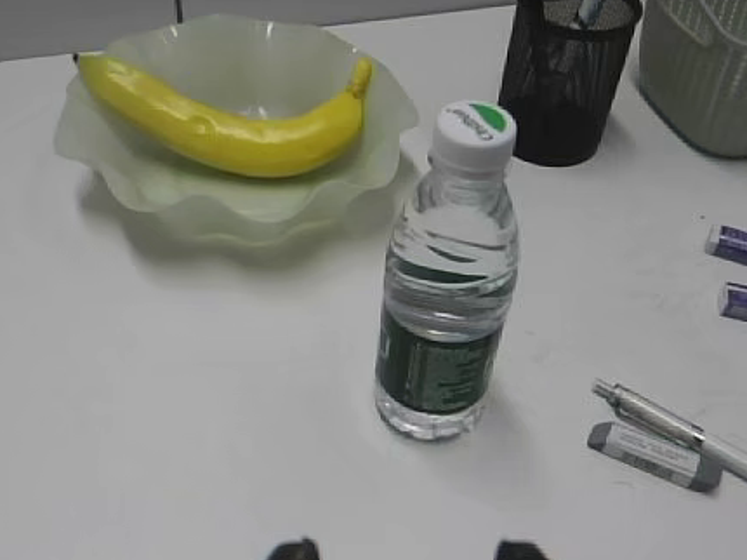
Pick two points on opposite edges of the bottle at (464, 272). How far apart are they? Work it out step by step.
Physical span ~ 5.4 cm
Edge pixels: (387, 265), (515, 277)
Apparent span = sqrt((515 - 387)**2 + (277 - 265)**2) = 129 px
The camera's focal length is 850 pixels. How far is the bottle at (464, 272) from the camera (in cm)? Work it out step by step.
Distance = focal length * physical span / apparent span = 850 * 5.4 / 129 = 35.6 cm
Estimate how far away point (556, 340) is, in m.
0.48
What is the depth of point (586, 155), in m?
0.60
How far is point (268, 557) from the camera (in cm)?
38.4
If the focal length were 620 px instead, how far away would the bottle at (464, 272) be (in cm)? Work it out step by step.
Distance = focal length * physical span / apparent span = 620 * 5.4 / 129 = 26.0 cm
